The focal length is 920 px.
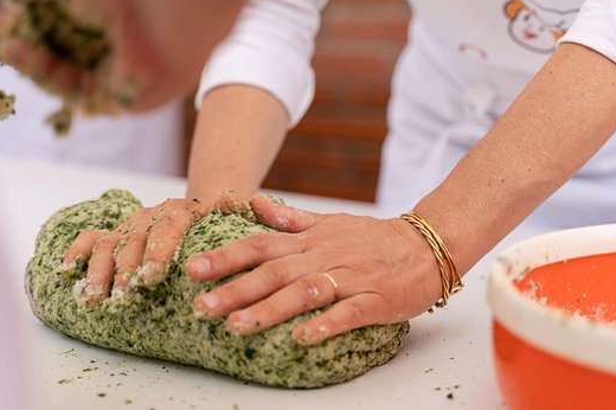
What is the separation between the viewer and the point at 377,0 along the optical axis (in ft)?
9.89

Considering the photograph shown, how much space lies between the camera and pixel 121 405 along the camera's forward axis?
881mm

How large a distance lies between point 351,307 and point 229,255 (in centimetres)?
13

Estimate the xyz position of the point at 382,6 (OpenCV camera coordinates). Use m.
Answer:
(0.24, -0.65, 3.02)

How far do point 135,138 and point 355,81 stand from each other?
2.80 ft

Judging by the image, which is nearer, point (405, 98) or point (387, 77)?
point (405, 98)

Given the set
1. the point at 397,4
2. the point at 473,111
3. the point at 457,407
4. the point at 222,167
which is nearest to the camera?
the point at 457,407

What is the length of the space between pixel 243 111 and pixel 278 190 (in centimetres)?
201

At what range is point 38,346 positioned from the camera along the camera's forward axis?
1029 mm

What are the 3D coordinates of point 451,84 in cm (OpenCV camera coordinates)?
(25, -21, 161)

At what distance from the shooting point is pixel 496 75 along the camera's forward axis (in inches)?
58.7

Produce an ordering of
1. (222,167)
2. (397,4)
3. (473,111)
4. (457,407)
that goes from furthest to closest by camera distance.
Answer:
(397,4) > (473,111) > (222,167) > (457,407)

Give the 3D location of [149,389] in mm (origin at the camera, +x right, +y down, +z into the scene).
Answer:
(-157, 183, 920)

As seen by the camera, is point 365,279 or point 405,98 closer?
point 365,279

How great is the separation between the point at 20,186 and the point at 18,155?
0.82 meters

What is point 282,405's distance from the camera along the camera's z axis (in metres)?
0.88

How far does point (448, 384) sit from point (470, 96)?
0.72 meters

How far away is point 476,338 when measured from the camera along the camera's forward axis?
1.05 metres

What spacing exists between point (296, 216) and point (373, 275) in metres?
0.12

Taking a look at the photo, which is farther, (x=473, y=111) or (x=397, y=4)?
(x=397, y=4)

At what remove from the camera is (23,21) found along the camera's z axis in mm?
638

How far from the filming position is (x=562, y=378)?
710mm

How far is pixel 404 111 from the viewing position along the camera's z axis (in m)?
1.74
